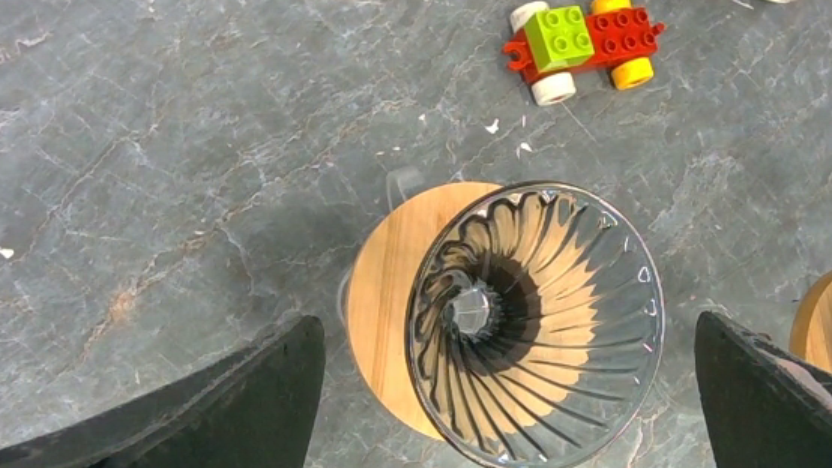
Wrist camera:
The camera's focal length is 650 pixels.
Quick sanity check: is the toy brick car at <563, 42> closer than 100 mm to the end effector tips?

no

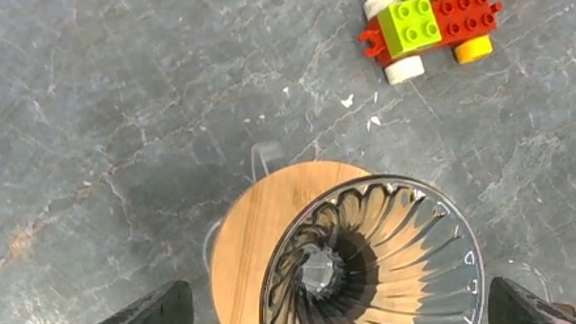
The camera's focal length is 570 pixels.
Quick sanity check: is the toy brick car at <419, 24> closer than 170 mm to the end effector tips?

no

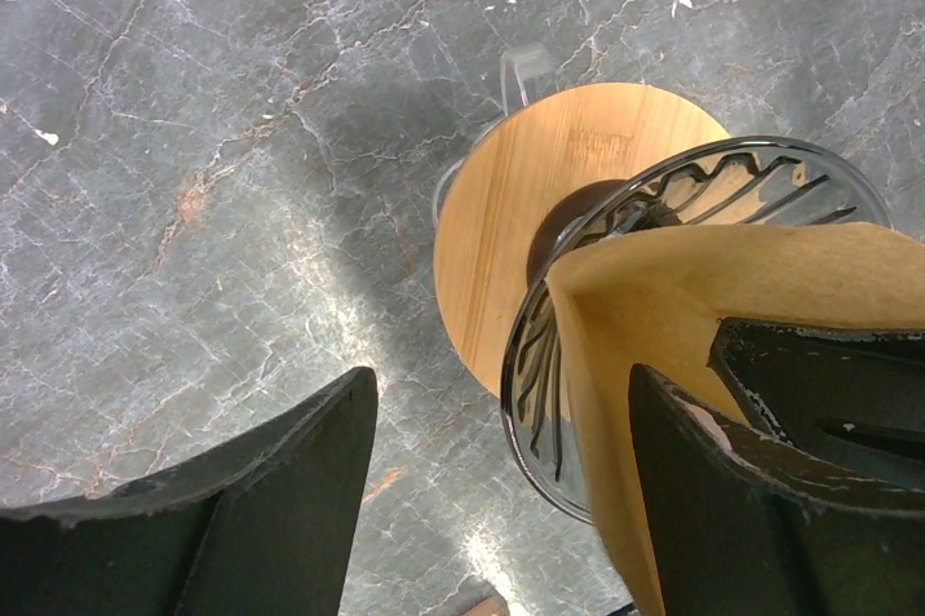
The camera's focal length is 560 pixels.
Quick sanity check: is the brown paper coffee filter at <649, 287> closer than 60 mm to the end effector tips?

yes

